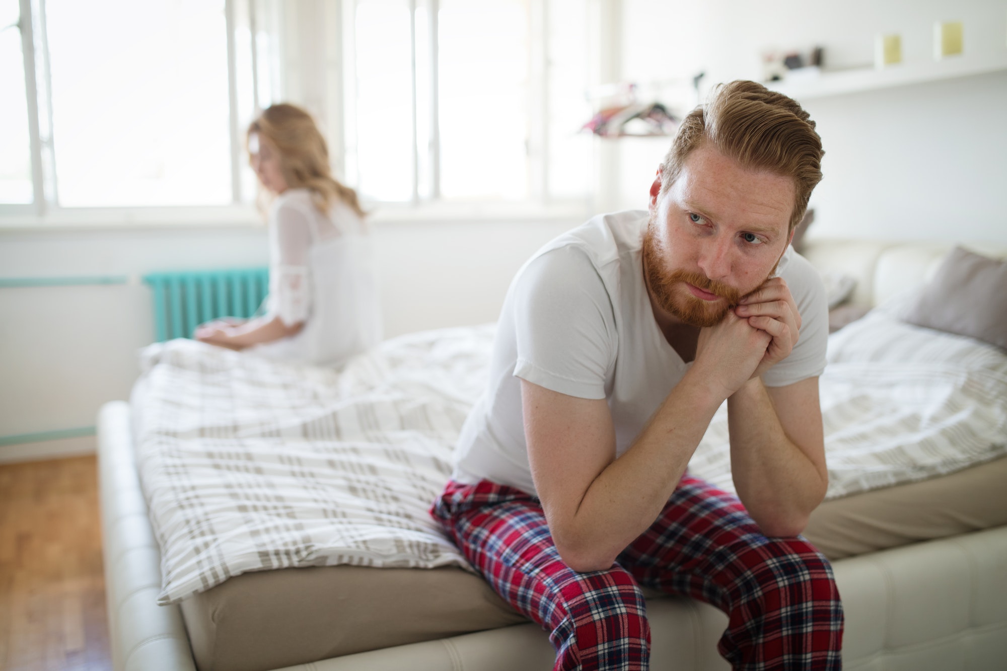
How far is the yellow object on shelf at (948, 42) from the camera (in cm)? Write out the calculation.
Opposite edges: (947, 21), (947, 57)
True span ≈ 10.3 cm
Apparent span = 57 − 21 = 36 px
Focal length ≈ 800 px
Depth = focal length × true span / apparent span = 800 × 10.3 / 36 = 228.9 cm
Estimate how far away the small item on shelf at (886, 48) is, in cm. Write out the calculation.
Opposite edges: (888, 33), (888, 65)
True span ≈ 10.2 cm
Apparent span = 65 − 33 = 32 px
Depth = focal length × true span / apparent span = 800 × 10.2 / 32 = 255.0 cm
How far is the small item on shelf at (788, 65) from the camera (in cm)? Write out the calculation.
Opposite edges: (763, 66), (823, 60)
True span ≈ 22.4 cm
Apparent span = √((823 − 763)² + (66 − 60)²) = 60 px
Depth = focal length × true span / apparent span = 800 × 22.4 / 60 = 298.7 cm
